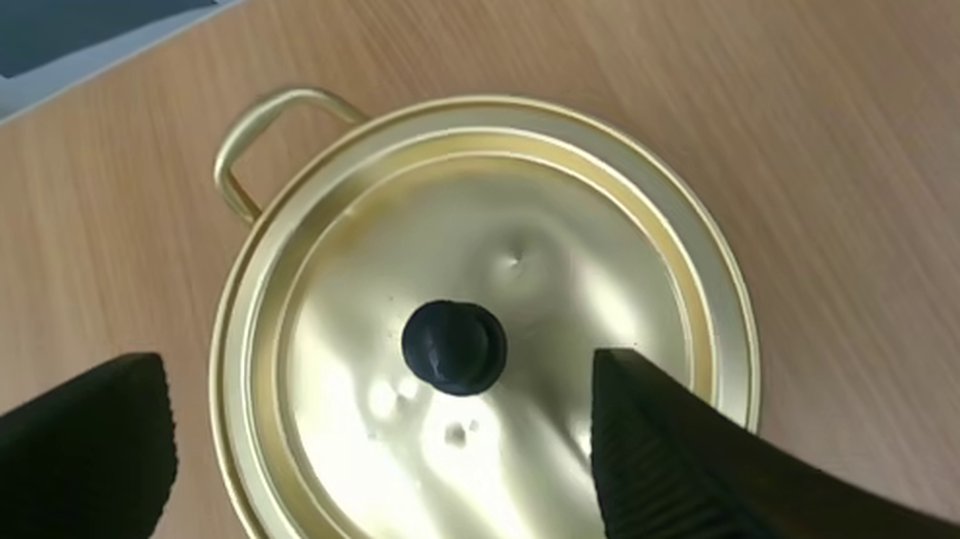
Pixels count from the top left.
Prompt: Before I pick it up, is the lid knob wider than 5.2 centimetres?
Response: no

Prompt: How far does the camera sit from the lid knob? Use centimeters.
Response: 20.6

